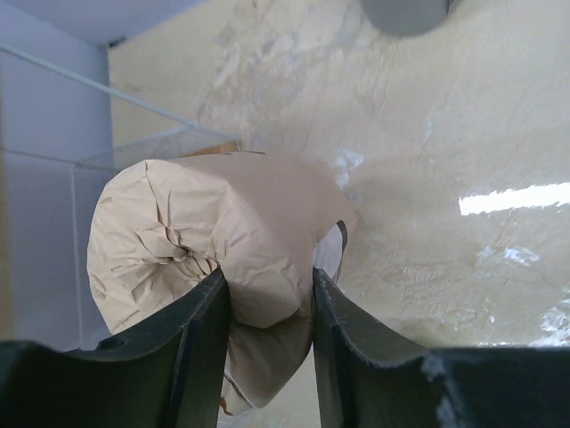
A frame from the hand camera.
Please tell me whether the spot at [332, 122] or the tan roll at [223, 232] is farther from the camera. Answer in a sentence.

Comparing the spot at [332, 122] with the tan roll at [223, 232], the object at greater depth is the spot at [332, 122].

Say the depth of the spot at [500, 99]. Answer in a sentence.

Seen from the camera, the spot at [500, 99] lies at a depth of 295 mm.

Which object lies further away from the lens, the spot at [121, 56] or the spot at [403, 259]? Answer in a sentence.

Looking at the spot at [121, 56] and the spot at [403, 259], the one further back is the spot at [121, 56].

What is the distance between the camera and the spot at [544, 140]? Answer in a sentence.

The depth of the spot at [544, 140] is 281 mm.

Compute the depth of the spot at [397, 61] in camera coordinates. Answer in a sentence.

Measured from the camera, the spot at [397, 61] is 335 mm away.

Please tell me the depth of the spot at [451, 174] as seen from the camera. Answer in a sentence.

The distance from the camera to the spot at [451, 174] is 311 mm.

